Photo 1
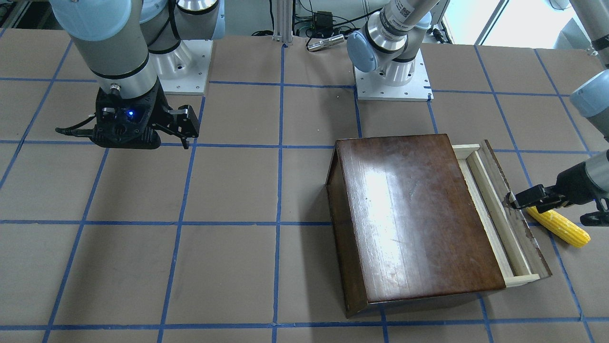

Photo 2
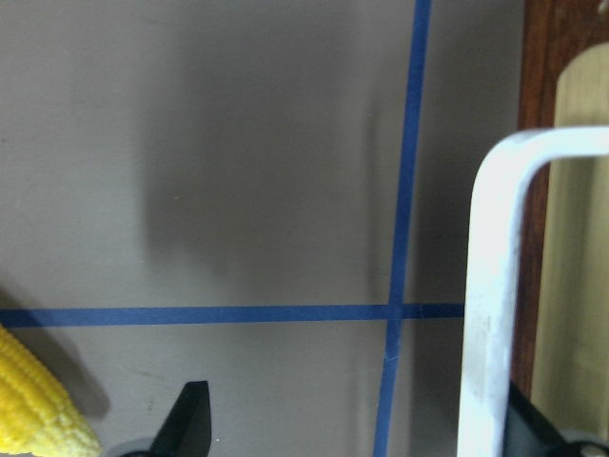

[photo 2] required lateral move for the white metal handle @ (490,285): right
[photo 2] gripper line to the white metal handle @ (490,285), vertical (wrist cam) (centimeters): up by 4.4
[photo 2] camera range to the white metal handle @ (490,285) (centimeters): 13.2
